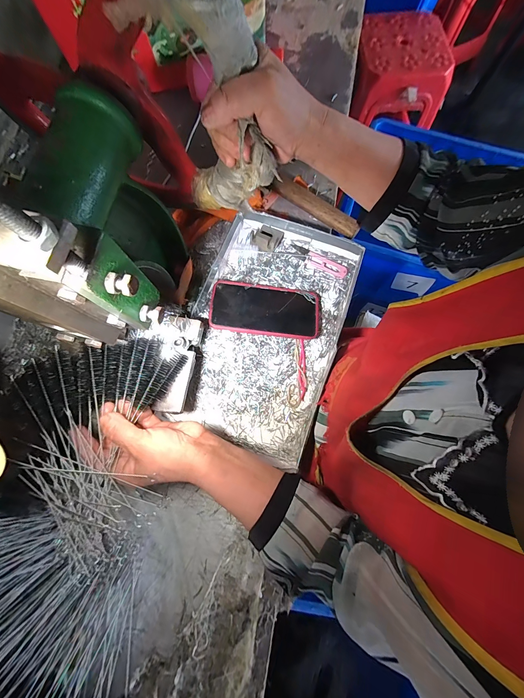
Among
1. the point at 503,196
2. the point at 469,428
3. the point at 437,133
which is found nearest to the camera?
the point at 469,428

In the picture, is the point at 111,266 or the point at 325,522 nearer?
the point at 111,266

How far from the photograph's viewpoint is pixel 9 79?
24.4cm

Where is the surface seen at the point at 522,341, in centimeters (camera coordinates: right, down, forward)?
(16.5, -0.5, 17.5)

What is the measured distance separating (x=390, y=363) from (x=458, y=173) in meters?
0.211

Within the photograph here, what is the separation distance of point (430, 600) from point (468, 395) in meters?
0.139

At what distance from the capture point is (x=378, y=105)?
85.5 cm

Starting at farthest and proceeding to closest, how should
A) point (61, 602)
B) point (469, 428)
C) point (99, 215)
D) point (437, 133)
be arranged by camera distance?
point (437, 133), point (61, 602), point (99, 215), point (469, 428)

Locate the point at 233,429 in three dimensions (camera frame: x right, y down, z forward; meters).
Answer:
(-0.039, 0.111, 0.395)

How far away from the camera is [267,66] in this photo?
0.193 metres

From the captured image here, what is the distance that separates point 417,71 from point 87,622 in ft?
4.674

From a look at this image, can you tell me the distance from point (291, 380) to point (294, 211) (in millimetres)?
292

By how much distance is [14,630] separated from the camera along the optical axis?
314mm

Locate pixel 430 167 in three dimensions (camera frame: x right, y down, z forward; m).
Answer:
(0.179, -0.193, 0.285)

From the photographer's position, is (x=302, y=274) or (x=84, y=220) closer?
(x=84, y=220)

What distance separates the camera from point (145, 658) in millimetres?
345

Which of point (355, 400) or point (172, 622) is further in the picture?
point (172, 622)

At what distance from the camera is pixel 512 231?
0.226m

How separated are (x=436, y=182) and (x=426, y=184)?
1.1 centimetres

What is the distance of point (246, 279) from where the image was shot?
1.451 feet

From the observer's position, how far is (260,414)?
40.2 cm

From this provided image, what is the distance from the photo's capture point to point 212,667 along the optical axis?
0.339 meters

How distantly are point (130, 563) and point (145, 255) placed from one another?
0.394 meters
